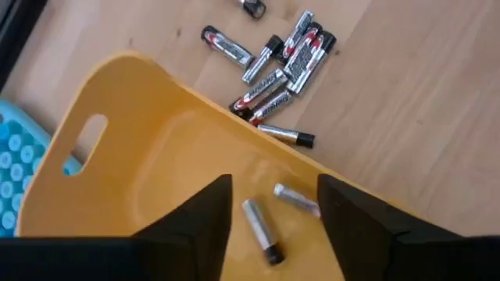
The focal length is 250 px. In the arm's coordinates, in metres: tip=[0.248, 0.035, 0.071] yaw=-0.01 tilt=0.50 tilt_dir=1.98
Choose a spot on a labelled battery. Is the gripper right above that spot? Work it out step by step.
Labelled battery: at (273, 47)
Going straight down, the gripper lands at: (290, 179)
Offset right in the image ≈ -0.010 m
Offset up in the image ≈ 0.103 m
Image right, in the arm's axes = (cos(yaw), sin(yaw)) = (cos(-0.01), sin(-0.01)) = (1.000, -0.010)
Image up, in the arm's axes = (-sin(yaw), cos(yaw)) = (0.010, 1.000)
Move = offset right · image right + offset up · image up = -0.010 · (1.000, -0.010) + 0.103 · (0.010, 1.000) = (-0.009, 0.103) m
New position = tip + move = (0.248, 0.035) + (-0.009, 0.103) = (0.239, 0.138) m
Distance to move = √((-0.009)² + 0.103²) = 0.103 m
Lined up (within 0.02 m)? 0.103 ≥ 0.02, so no
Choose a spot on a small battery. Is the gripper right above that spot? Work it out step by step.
Small battery: at (214, 38)
Going straight down, the gripper lands at: (290, 179)
Offset right in the image ≈ -0.060 m
Offset up in the image ≈ 0.116 m
Image right, in the arm's axes = (cos(yaw), sin(yaw)) = (cos(-0.01), sin(-0.01)) = (1.000, -0.010)
Image up, in the arm's axes = (-sin(yaw), cos(yaw)) = (0.010, 1.000)
Move = offset right · image right + offset up · image up = -0.060 · (1.000, -0.010) + 0.116 · (0.010, 1.000) = (-0.059, 0.117) m
New position = tip + move = (0.248, 0.035) + (-0.059, 0.117) = (0.189, 0.152) m
Distance to move = √((-0.059)² + 0.117²) = 0.131 m
Lined up (within 0.02 m)? 0.131 ≥ 0.02, so no
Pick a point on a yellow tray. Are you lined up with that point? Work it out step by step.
Yellow tray: at (174, 141)
Going straight down, the gripper lands at: (290, 179)
Offset right in the image ≈ -0.099 m
Offset up in the image ≈ 0.031 m
Image right, in the arm's axes = (cos(yaw), sin(yaw)) = (cos(-0.01), sin(-0.01)) = (1.000, -0.010)
Image up, in the arm's axes = (-sin(yaw), cos(yaw)) = (0.010, 1.000)
Move = offset right · image right + offset up · image up = -0.099 · (1.000, -0.010) + 0.031 · (0.010, 1.000) = (-0.099, 0.032) m
New position = tip + move = (0.248, 0.035) + (-0.099, 0.032) = (0.149, 0.067) m
Distance to move = √((-0.099)² + 0.032²) = 0.104 m
Lined up (within 0.02 m)? 0.104 ≥ 0.02, so no
